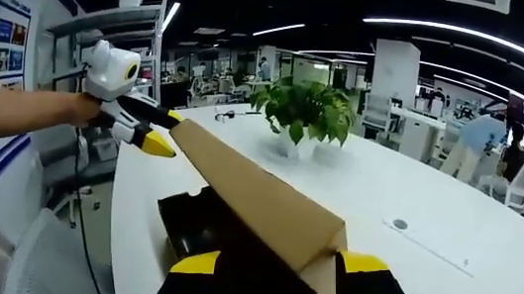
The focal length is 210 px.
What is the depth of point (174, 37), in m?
5.051
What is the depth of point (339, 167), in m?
0.732
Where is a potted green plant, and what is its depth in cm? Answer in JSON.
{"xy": [307, 112], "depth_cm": 65.6}
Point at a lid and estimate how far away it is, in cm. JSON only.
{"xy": [258, 191], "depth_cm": 14.6}
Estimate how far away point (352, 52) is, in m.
5.229
